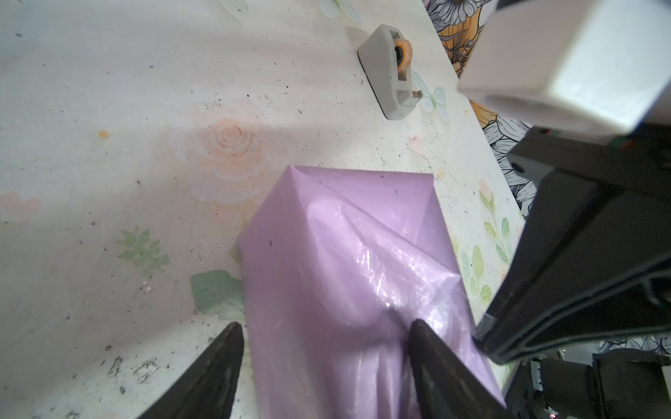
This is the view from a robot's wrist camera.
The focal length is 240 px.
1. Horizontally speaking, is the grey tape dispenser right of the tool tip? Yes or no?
yes
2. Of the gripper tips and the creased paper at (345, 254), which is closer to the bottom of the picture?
The gripper tips are nearer the bottom of the picture than the creased paper at (345, 254).
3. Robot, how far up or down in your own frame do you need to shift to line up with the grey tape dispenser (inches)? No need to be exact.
About 4 in up.
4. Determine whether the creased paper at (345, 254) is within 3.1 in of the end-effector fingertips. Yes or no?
yes
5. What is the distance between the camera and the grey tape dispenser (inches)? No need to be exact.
The camera is 13 in from the grey tape dispenser.
